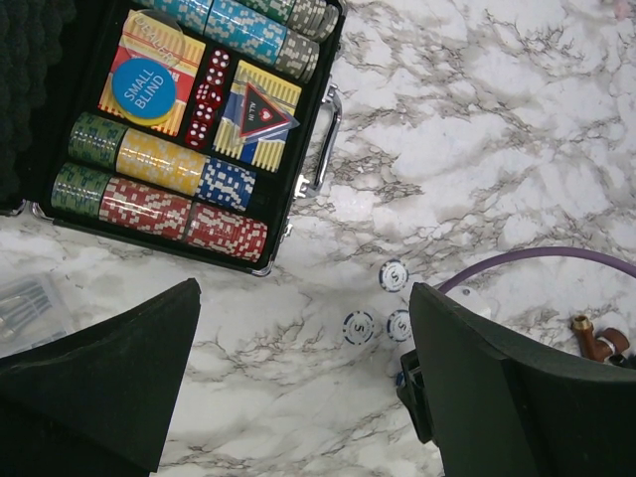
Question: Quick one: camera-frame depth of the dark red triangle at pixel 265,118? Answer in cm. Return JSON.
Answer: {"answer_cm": 36.9}

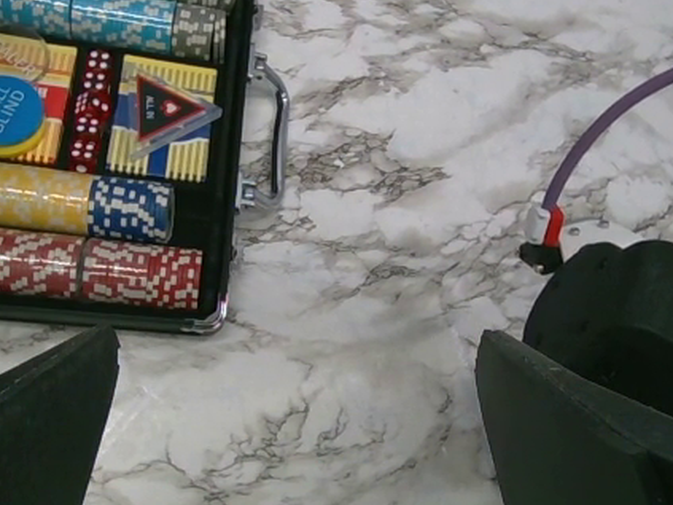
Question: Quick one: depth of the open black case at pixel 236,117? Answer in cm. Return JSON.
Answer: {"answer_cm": 44.3}

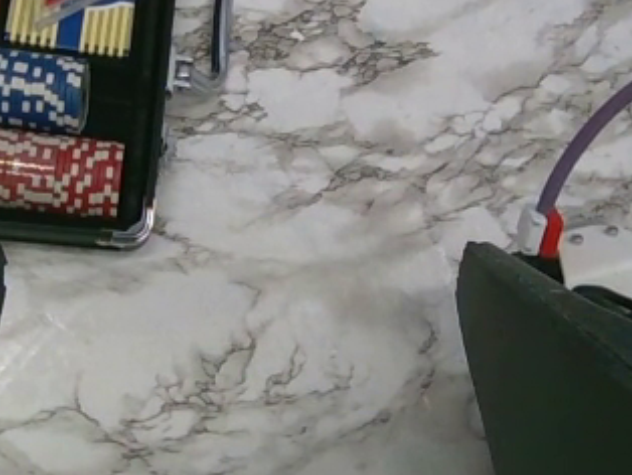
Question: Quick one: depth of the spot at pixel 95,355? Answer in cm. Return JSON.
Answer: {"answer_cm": 40.1}

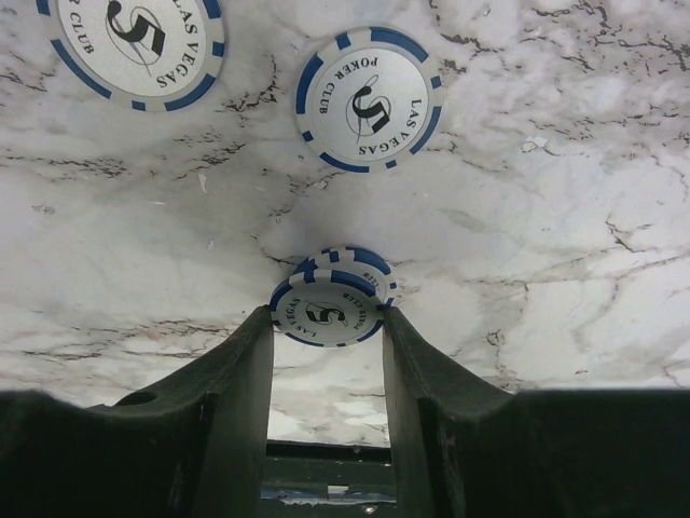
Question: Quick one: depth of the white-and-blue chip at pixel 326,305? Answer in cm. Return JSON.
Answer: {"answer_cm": 14.1}

